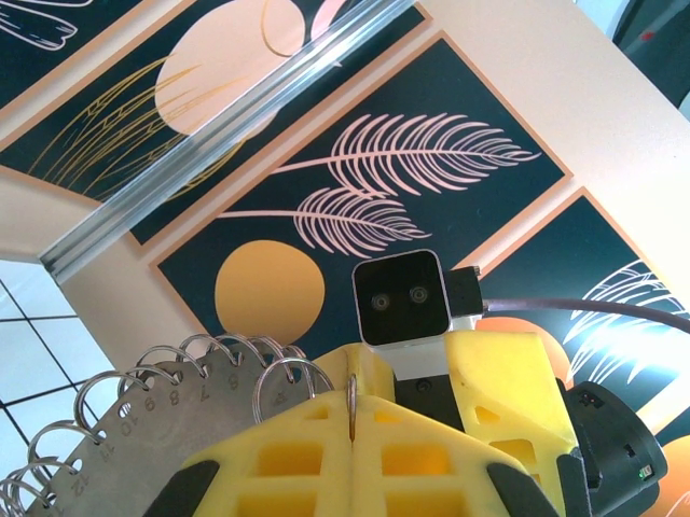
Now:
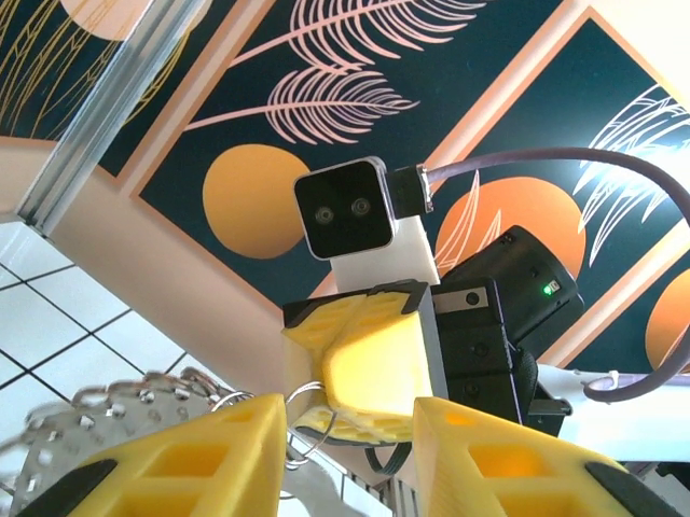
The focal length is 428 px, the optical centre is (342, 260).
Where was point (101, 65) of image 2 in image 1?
[164, 149]
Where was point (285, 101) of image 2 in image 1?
[313, 211]
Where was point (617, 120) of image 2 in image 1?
[605, 283]
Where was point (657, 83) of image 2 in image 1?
[639, 258]
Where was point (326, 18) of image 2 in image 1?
[362, 152]
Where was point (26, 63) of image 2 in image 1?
[108, 134]
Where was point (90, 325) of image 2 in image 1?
[74, 377]
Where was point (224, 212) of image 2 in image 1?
[233, 297]
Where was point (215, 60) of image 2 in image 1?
[260, 166]
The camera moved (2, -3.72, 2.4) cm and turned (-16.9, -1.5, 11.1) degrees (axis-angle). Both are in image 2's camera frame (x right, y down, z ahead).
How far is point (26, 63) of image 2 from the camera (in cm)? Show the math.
In image 1: (108, 134)
Lens distortion: small
Corrected for the turn = (108, 134) rotated by (16.9, 1.5, -11.1) degrees = (59, 39)
Disparity in x = 59 - 26 = 33 px
Pixels from centre = 59 - 342 = -283 px
Depth = (focal length * move right - pixels from centre * move ahead) / disparity = (428 * 2 - (-283) * 2.4) / 33 = (856 - (-679.2)) / 33 = 1535.2 / 33 = 46.5 cm
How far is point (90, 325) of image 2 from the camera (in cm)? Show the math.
In image 1: (74, 377)
Lens distortion: small
Corrected for the turn = (74, 377) rotated by (16.9, 1.5, -11.1) degrees = (116, 293)
Disparity in y = 293 - 325 = -32 px
Pixels from centre = 293 - 260 = 33 px
Depth = (focal length * move down - pixels from centre * move ahead) / disparity = (428 * (-3.72) - 33 * 2.4) / (-32) = (-1592.16 - 79.2) / (-32) = -1671.36 / (-32) = 52.2 cm
